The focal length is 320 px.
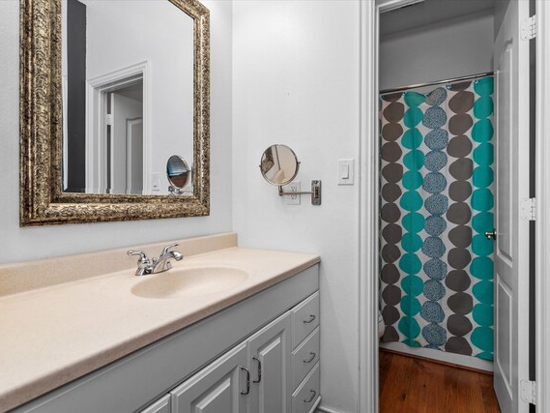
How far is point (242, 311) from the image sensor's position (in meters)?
0.97

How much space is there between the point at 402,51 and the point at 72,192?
2.39 m

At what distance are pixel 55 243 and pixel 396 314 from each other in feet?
6.85

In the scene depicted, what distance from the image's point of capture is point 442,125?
2107mm

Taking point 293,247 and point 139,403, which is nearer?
point 139,403

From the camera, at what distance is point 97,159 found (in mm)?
1171

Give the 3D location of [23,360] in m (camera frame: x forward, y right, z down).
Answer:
(0.55, -0.42, 0.26)

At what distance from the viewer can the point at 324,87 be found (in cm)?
153

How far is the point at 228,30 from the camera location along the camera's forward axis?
5.83 ft

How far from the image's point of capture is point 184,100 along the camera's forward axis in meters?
1.51

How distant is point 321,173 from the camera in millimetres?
1548

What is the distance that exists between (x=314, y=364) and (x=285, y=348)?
38 cm

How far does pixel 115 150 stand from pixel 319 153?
89 centimetres

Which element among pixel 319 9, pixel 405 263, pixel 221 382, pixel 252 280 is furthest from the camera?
pixel 405 263

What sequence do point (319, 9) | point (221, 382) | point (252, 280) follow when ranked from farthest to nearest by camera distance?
point (319, 9) > point (252, 280) > point (221, 382)

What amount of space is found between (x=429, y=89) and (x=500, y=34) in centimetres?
52

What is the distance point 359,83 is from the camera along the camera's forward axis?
56.3 inches

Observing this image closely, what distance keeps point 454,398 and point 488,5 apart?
8.02 feet

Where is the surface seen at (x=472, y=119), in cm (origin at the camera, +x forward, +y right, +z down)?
(201, 127, -56)

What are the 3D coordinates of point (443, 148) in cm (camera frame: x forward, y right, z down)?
(211, 113, -39)

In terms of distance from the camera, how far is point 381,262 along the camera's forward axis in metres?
2.30

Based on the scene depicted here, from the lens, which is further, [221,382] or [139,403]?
[221,382]

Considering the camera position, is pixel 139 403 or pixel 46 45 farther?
pixel 46 45
